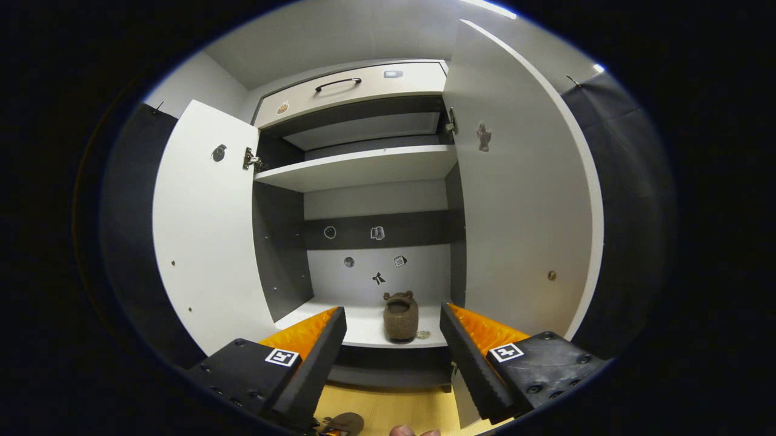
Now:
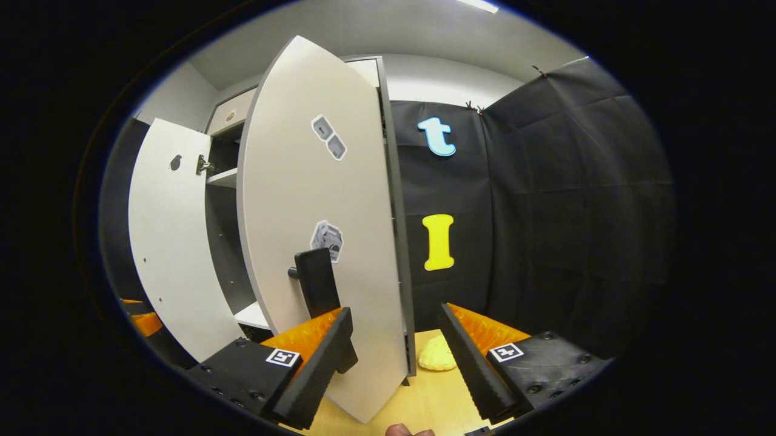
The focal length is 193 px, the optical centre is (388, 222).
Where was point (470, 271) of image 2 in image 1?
hidden
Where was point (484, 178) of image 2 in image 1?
hidden
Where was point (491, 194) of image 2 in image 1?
hidden
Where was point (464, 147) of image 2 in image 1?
hidden
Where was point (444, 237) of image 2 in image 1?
hidden
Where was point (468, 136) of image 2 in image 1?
hidden
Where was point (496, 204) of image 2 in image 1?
hidden
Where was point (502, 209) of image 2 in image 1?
hidden
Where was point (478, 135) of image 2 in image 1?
hidden
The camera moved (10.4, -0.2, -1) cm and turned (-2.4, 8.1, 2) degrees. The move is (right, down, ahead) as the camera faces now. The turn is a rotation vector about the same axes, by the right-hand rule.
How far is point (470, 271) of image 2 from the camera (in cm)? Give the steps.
In image 1: hidden, so can't triangulate
Estimated depth ≈ 92.1 cm
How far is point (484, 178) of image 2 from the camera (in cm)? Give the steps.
In image 1: hidden, so can't triangulate
Estimated depth ≈ 92.1 cm
